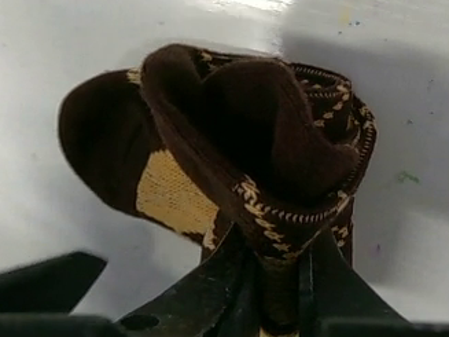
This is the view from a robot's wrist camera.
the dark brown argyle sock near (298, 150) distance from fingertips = 33mm.
